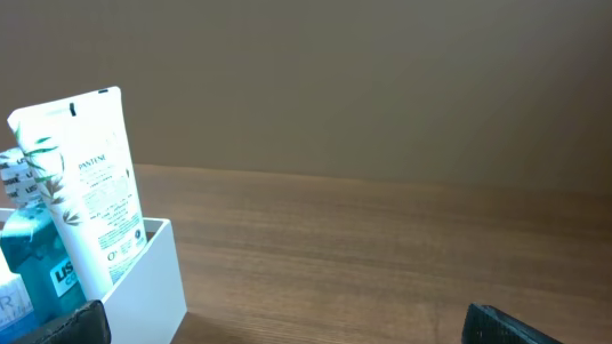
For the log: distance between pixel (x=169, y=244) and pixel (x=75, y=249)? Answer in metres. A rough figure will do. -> Approx. 0.08m
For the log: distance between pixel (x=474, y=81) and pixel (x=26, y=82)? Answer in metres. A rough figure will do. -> Approx. 0.75m
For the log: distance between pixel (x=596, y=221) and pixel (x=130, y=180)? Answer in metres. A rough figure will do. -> Approx. 0.58m
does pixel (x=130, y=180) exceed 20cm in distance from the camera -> Yes
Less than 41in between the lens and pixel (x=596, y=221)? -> Yes
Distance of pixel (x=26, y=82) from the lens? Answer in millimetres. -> Approx. 649mm
